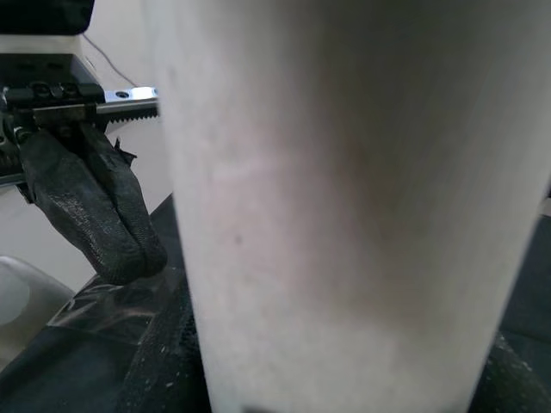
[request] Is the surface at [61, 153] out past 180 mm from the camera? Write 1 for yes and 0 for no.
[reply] 0
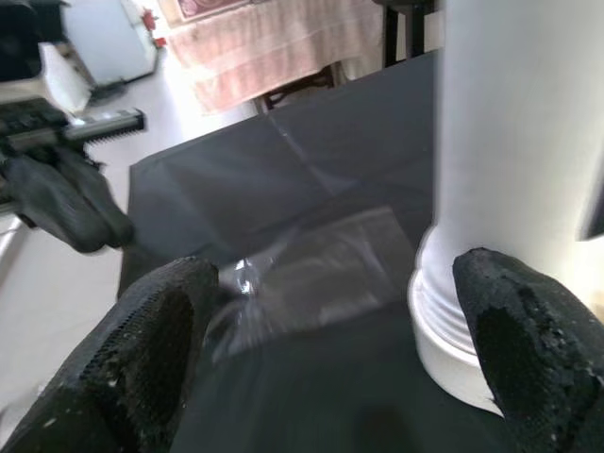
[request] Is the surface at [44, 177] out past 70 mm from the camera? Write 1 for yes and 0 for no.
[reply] 1
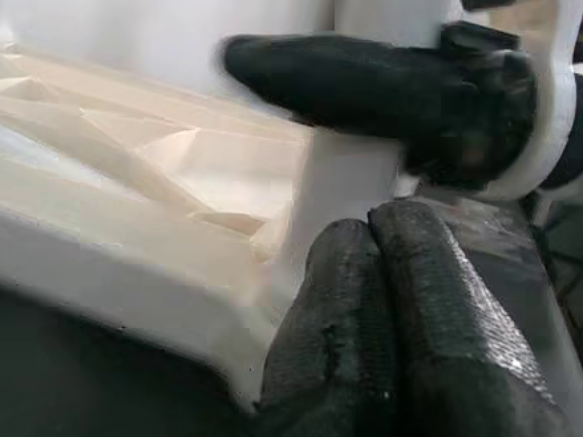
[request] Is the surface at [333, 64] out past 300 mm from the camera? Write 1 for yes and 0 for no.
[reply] 0
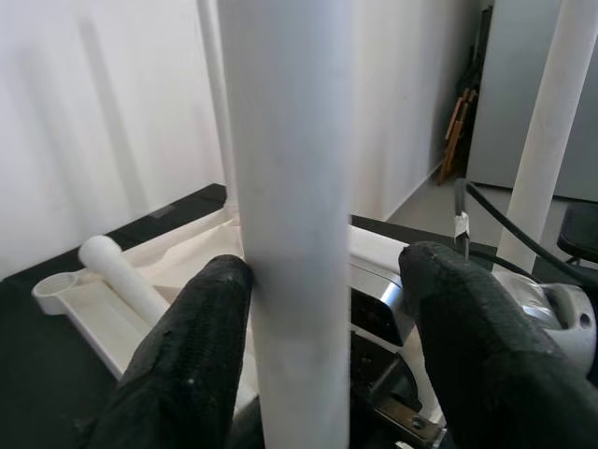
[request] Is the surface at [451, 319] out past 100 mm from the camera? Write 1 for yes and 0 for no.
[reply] 0
